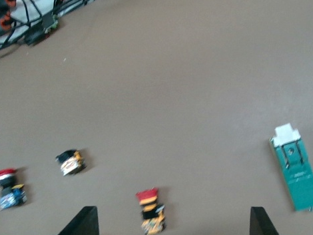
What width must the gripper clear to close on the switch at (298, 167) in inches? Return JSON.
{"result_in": 1.8}
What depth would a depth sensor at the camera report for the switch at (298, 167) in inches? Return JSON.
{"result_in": 15.5}
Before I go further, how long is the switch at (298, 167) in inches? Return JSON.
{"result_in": 5.3}
